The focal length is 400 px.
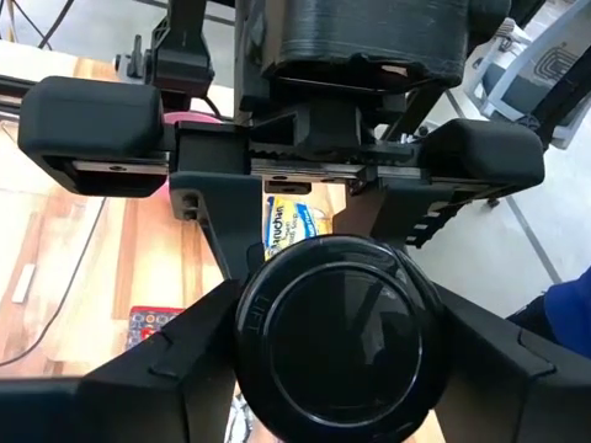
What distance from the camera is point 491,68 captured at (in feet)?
7.070

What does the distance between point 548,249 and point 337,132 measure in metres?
2.642

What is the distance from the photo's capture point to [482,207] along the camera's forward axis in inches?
92.50

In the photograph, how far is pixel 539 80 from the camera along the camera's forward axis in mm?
2032

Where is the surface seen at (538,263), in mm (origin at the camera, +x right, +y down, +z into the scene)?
(1350, 236, 2206)

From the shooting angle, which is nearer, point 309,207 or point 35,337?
point 35,337

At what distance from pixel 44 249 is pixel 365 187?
1.382 feet

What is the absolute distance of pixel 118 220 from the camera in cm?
49.6

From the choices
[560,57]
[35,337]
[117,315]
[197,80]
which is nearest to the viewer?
[35,337]

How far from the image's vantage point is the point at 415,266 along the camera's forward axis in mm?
84

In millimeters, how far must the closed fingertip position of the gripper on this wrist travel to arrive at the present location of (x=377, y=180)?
59

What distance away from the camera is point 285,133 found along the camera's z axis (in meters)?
0.140

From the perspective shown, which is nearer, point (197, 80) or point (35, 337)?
point (35, 337)

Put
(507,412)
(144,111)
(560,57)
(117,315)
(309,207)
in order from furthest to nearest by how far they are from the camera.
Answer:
(560,57)
(309,207)
(117,315)
(144,111)
(507,412)

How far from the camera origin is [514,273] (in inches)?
82.01

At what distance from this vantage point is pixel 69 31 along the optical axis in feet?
6.752

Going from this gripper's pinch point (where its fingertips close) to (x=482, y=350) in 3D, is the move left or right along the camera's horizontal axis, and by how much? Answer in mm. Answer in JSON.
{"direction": "right", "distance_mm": 24}

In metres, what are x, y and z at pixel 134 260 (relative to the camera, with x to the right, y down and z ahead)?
(-0.191, 0.046, 0.472)

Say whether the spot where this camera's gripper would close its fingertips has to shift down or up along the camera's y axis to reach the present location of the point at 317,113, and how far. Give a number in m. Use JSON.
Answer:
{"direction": "up", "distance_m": 0.055}

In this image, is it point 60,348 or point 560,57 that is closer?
point 60,348

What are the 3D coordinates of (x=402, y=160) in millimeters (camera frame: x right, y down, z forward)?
(42, -24, 160)

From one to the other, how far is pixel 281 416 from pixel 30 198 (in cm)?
50.9

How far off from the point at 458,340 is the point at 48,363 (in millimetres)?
416

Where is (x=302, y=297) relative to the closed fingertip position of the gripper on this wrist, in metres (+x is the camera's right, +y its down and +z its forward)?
(-0.008, -0.005, -0.030)

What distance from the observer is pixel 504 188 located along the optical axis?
0.155 meters

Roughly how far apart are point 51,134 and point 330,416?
10.3cm

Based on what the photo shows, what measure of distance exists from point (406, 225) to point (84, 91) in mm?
116
